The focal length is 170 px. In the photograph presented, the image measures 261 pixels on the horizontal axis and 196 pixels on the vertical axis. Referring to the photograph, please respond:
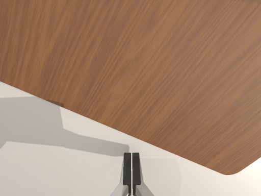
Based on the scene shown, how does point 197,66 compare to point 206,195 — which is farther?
point 206,195

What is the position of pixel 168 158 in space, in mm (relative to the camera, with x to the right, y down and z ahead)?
(32, 50, 146)

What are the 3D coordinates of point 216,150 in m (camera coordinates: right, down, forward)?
(0.068, 0.042, 0.139)

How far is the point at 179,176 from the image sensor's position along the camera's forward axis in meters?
0.160

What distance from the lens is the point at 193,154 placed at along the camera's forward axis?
141 millimetres

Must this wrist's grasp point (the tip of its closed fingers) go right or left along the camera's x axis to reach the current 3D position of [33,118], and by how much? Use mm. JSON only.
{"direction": "left", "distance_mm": 67}

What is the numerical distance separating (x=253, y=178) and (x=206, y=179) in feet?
0.147

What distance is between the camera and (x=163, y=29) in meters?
0.089

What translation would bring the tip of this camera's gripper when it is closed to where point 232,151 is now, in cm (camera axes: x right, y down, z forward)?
(8.1, -0.4, 0.5)

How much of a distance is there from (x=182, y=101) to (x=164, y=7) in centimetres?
5.6

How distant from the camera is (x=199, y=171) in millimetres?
157

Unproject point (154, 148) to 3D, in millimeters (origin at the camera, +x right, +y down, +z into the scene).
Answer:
(19, 40, 139)

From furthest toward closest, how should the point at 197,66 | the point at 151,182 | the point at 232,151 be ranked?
1. the point at 151,182
2. the point at 232,151
3. the point at 197,66

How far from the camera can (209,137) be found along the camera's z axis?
13.1cm

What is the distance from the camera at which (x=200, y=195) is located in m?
0.179

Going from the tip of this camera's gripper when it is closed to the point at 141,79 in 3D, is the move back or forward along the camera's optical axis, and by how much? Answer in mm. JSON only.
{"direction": "back", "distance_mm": 33}

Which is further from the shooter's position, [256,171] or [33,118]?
[256,171]

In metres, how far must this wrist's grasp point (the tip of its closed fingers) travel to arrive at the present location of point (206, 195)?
0.104

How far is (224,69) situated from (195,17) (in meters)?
0.036

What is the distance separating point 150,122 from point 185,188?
9.5 centimetres

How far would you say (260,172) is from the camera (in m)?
0.162

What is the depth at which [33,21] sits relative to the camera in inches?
3.31

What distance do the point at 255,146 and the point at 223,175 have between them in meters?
0.043

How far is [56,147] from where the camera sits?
13.4 cm

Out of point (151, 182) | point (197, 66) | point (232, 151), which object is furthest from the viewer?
point (151, 182)

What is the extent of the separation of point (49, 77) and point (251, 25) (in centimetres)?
11.2

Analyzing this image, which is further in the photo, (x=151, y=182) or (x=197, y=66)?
(x=151, y=182)
